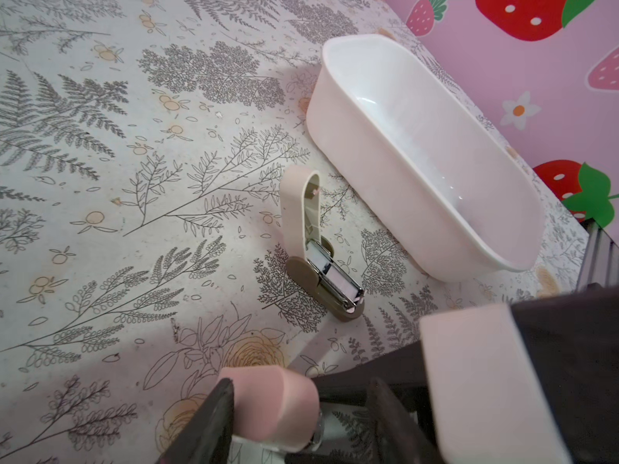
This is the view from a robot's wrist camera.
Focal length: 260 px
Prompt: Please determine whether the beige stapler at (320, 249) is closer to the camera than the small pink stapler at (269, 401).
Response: No.

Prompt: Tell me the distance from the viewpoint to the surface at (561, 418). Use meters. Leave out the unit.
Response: 0.044

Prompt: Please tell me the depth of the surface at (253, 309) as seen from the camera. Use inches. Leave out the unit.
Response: 6.6

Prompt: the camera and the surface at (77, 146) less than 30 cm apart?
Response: Yes.

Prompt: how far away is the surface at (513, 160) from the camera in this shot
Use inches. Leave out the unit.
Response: 11.1

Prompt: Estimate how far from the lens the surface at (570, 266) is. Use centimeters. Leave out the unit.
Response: 38.6

